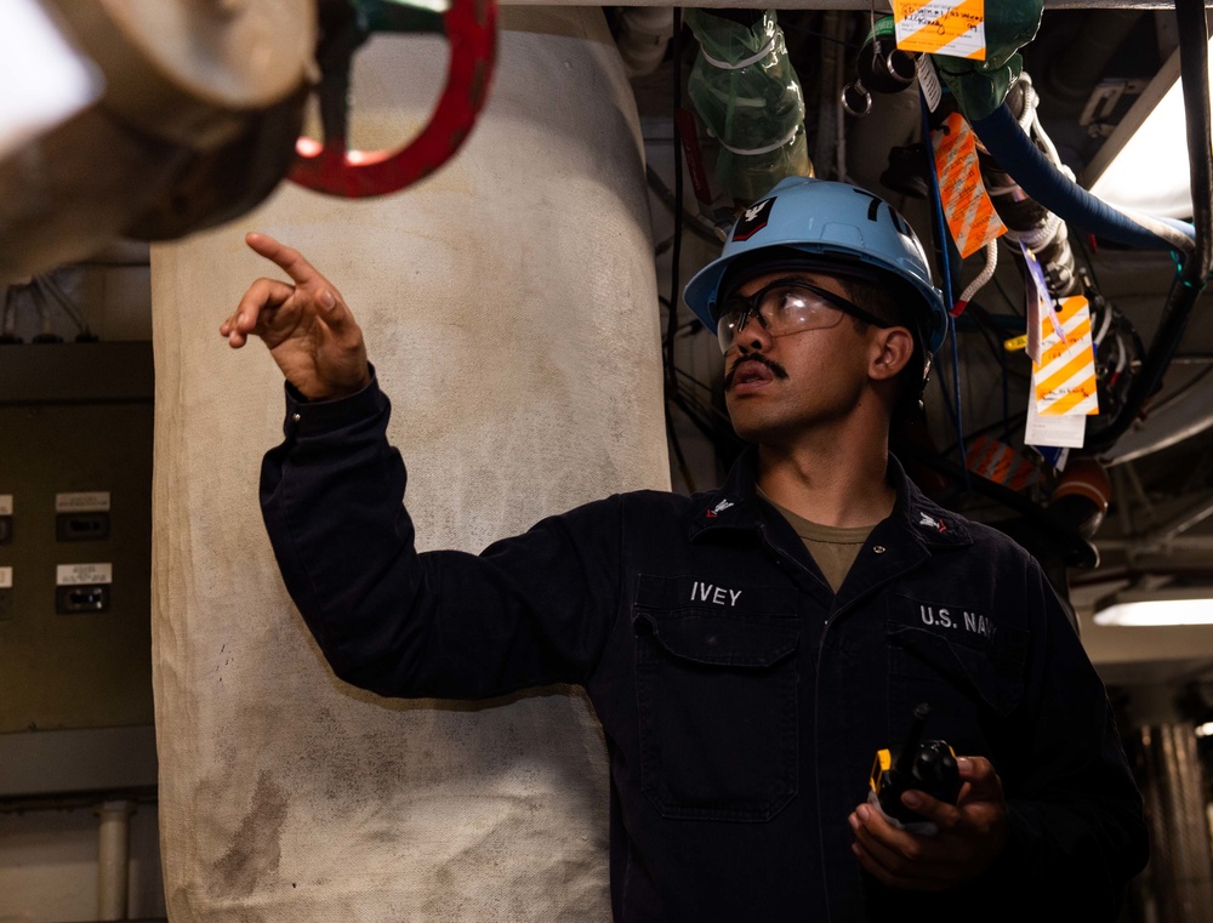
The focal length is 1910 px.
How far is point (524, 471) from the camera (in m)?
1.887
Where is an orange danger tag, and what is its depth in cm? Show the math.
Position in the image: (963, 187)
Edge pixels: (947, 117), (978, 249)
Size in the image = √((978 - 947)² + (249 - 117)²) = 136 px
Real size ≈ 15.3 cm
Depth = focal length × real size / size in the image = 1910 × 15.3 / 136 = 214.9 cm
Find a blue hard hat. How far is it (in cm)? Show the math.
Position in the image: (829, 239)
Edge pixels: (729, 234), (926, 258)
Size in the image = √((926 - 729)² + (258 - 234)²) = 198 px
Real size ≈ 21.4 cm
Depth = focal length × real size / size in the image = 1910 × 21.4 / 198 = 206.4 cm
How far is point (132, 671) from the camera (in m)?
2.429
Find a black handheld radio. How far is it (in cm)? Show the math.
Position in the image: (913, 775)
Edge pixels: (897, 825), (929, 705)
Size in the image = √((929 - 897)² + (825 - 705)²) = 124 px
Real size ≈ 10.2 cm
Depth = focal length × real size / size in the image = 1910 × 10.2 / 124 = 157.1 cm
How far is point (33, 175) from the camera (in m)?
1.011
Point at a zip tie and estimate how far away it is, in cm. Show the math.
Position in the image: (762, 149)
Edge pixels: (725, 149), (799, 129)
Size in the image = √((799 - 725)² + (149 - 129)²) = 77 px
Real size ≈ 9.3 cm
Depth = focal length × real size / size in the image = 1910 × 9.3 / 77 = 230.7 cm
